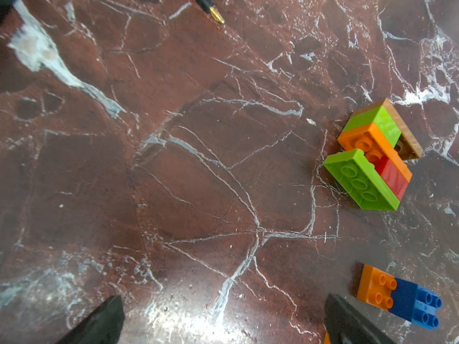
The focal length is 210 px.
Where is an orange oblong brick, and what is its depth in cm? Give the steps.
Pixel: (378, 283)
Endpoints: (371, 304), (384, 272)
Size in pixels = sqrt((384 - 371)^2 + (304 - 272)^2) = 35 px
Real size ≈ 3.0 cm
Depth = focal length * real size / size in pixels = 210 * 3.0 / 35 = 18.0 cm
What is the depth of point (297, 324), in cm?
17.5
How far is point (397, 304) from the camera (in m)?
0.20
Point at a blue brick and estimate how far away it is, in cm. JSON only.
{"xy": [417, 304], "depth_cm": 18.8}
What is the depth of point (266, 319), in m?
0.17
